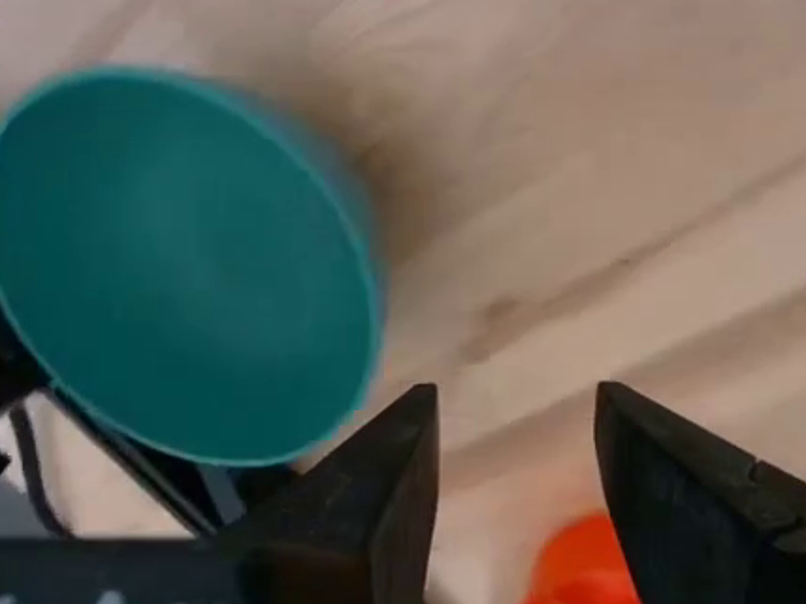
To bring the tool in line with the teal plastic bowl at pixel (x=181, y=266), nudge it left.
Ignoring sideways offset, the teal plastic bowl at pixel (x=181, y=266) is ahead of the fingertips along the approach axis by sixteen centimetres.
